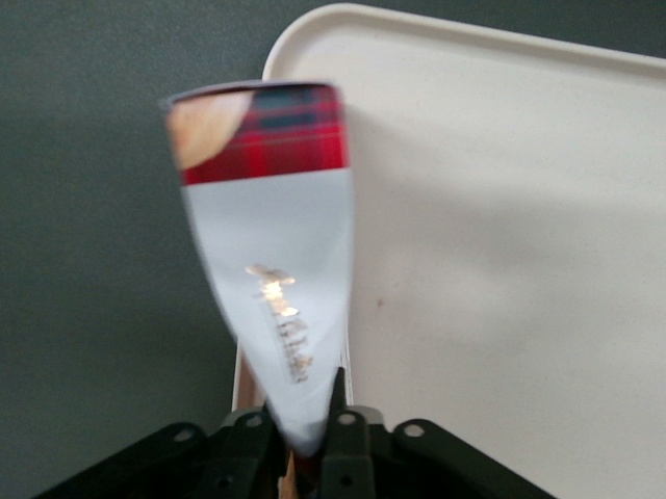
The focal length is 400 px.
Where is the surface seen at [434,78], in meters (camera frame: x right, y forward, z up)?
(0.043, 0.175, 0.077)

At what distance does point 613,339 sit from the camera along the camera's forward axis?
0.208 meters

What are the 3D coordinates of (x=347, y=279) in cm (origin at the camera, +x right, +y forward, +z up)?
(0.4, 13.1, -0.8)

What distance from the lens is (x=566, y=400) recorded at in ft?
0.699

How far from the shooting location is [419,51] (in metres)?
0.172

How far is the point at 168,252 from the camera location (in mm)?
201

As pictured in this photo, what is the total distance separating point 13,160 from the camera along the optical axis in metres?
0.188

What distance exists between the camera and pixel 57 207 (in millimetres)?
194

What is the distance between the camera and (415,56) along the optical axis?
173 millimetres

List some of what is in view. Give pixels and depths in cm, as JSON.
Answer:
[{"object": "cream-white tray", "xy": [500, 261], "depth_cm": 19.8}, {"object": "box", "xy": [273, 261], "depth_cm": 12.3}]

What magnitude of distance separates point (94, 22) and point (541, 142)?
0.203 metres

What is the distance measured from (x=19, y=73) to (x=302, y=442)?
0.641 ft

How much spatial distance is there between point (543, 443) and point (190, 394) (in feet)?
0.644

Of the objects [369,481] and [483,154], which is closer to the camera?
[369,481]

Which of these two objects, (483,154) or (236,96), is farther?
(483,154)

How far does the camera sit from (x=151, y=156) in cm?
18.7

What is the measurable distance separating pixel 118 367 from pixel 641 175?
28.5cm

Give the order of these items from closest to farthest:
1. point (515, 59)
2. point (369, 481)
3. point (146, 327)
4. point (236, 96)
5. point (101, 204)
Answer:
point (369, 481)
point (236, 96)
point (515, 59)
point (101, 204)
point (146, 327)
